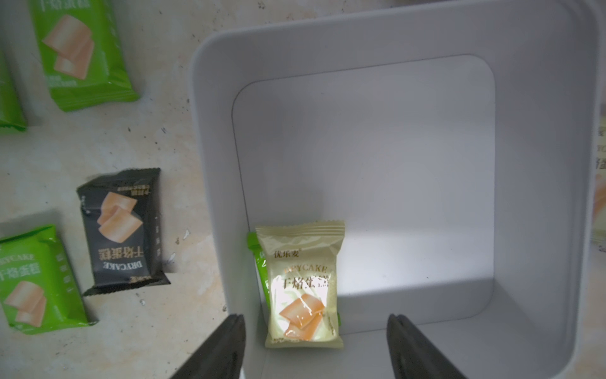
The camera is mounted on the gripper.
Q: how far are the fingertips from the green packet near (74, 25) in mm?
203 mm.
how much do we translate the arm in the plane at right angles to the fingers to target the black packet near (118, 198)
Answer in mm.
Left 125 mm / up 22 mm.
Could you tell me the side and height adjustment to line the gripper up with the storage box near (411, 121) in mm?
Right 72 mm / up 64 mm.
How far would my fingertips travel in a straight line to get to the pale yellow packet near (301, 249) in mm?
34 mm.
